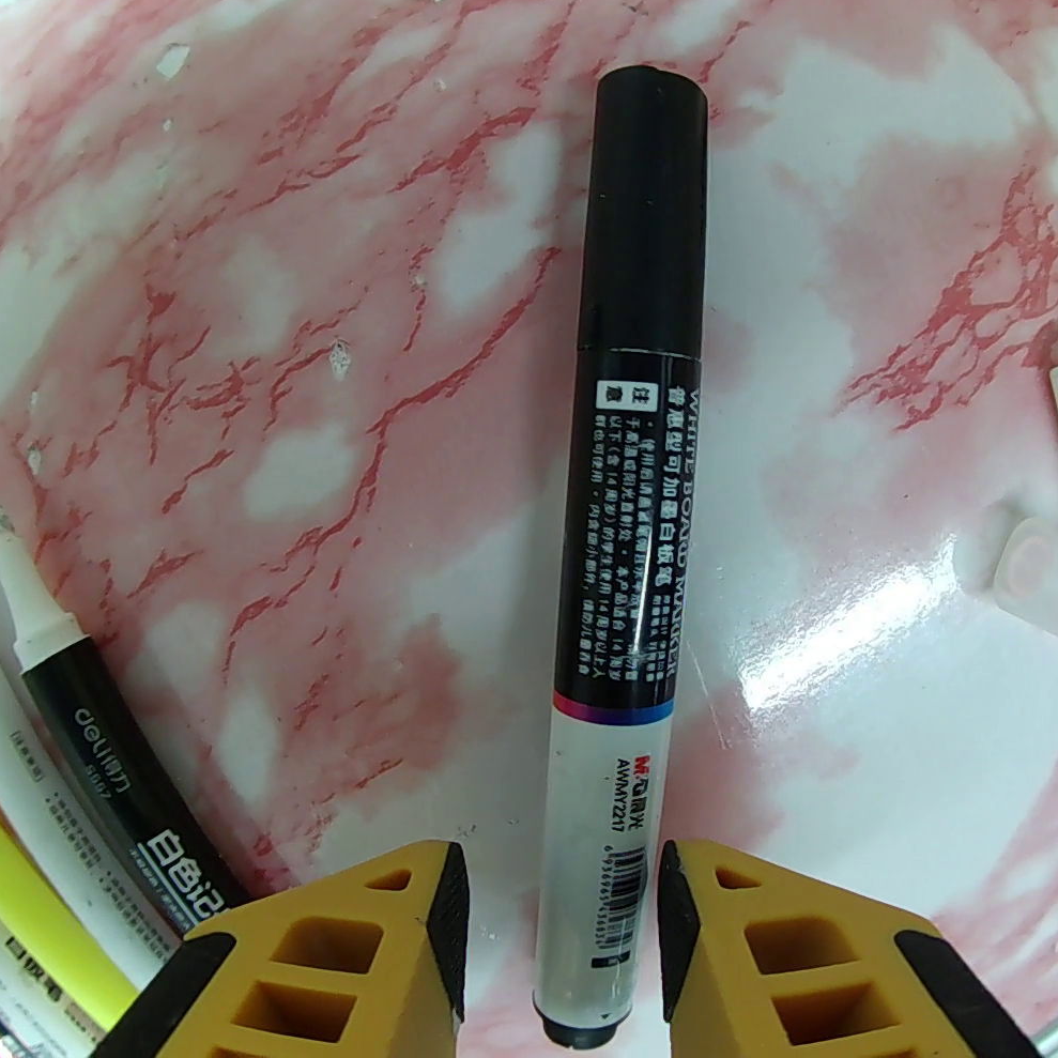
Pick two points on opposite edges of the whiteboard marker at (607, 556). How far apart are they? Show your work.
Real size ≈ 1.5 cm
Opposite edges: (562, 553), (687, 562)
Size in pixels = √((687 − 562)² + (562 − 553)²) = 125 px
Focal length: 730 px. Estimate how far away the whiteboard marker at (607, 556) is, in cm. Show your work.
Distance from the camera = focal length × real size ÷ size in pixels = 730 × 1.5 ÷ 125 = 8.8 cm
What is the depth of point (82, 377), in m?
0.09
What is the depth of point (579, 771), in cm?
8.6
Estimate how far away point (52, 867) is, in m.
0.09
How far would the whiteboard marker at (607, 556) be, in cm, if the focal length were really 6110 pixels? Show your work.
Distance from the camera = focal length × real size ÷ size in pixels = 6110 × 1.5 ÷ 125 = 73.3 cm
